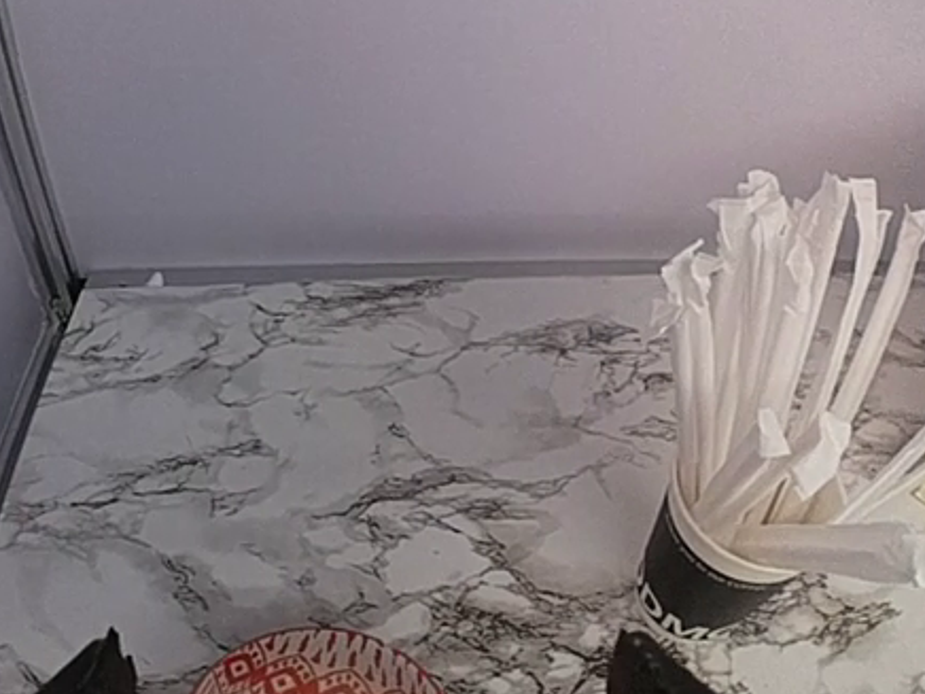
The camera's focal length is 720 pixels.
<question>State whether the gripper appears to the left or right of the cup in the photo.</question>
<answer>Left</answer>
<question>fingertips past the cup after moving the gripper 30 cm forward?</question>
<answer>Yep</answer>
